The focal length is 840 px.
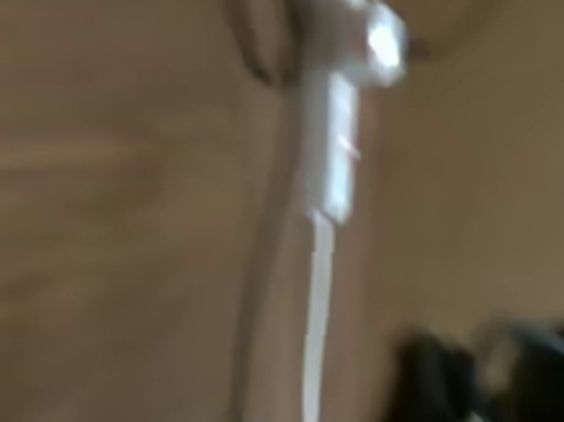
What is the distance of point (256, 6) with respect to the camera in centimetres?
45.4

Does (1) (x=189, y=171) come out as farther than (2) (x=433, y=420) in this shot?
Yes

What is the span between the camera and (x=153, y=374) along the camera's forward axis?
34.7 centimetres

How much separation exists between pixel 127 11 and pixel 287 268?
294 mm

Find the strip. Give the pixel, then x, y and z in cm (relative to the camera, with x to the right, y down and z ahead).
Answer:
[333,60], at (3.5, -9.9, 57.3)

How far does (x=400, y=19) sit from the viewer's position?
957 mm

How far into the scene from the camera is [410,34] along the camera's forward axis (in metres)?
0.958

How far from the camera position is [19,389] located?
245 millimetres

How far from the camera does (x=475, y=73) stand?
37.54 inches

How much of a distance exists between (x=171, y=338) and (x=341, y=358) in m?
0.470

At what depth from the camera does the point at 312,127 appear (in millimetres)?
591

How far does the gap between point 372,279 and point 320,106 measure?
18.32 inches

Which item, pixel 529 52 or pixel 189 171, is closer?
pixel 189 171

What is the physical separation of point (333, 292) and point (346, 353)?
0.121 metres

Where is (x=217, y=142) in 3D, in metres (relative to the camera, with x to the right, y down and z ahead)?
(-0.030, -0.032, 0.410)

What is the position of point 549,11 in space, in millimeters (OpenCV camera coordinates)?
(294, -217, 931)

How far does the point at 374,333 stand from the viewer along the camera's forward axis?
1.032 metres
